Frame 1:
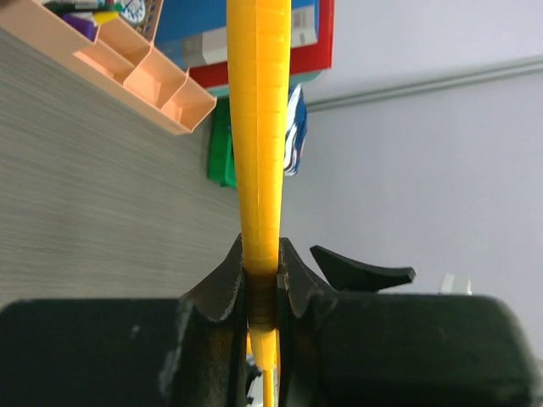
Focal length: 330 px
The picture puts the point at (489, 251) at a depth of 75.9 centimeters.
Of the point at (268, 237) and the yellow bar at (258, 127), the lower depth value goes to the yellow bar at (258, 127).
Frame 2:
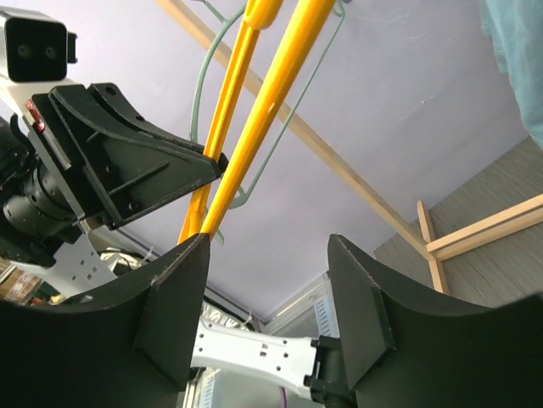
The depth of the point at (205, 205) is 23.0 centimeters.
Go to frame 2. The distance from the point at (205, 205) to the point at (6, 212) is 18.5 centimeters.
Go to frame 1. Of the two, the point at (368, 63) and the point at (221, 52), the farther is the point at (368, 63).
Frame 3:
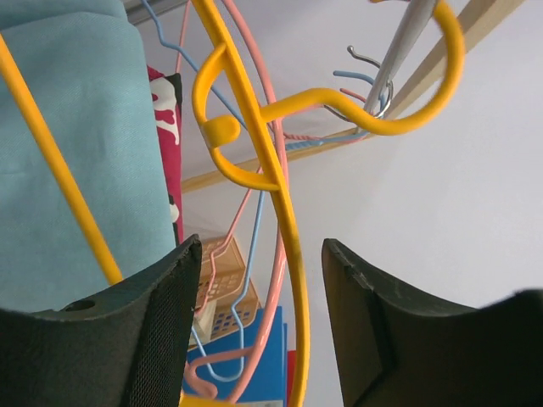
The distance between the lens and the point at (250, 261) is 70.9 centimeters.
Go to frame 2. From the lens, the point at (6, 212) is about 27.8 centimeters away.
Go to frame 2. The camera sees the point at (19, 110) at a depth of 21.3 centimeters.
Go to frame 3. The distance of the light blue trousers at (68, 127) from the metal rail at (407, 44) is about 24.1 centimeters.
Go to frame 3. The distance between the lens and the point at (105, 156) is 25.3 centimeters.
